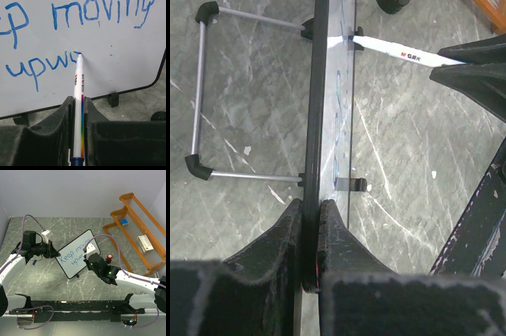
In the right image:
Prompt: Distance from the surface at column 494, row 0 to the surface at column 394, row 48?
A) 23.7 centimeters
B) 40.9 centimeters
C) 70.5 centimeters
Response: B

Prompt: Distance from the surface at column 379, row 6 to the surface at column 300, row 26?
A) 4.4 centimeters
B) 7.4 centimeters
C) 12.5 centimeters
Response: C

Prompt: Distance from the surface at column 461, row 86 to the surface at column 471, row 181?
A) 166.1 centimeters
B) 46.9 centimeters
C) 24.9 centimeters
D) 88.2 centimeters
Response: C

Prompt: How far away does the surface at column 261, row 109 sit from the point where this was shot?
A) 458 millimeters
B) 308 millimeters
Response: B

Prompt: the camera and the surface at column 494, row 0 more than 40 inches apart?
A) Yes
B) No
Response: B

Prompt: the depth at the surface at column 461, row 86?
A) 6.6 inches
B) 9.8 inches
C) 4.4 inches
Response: B

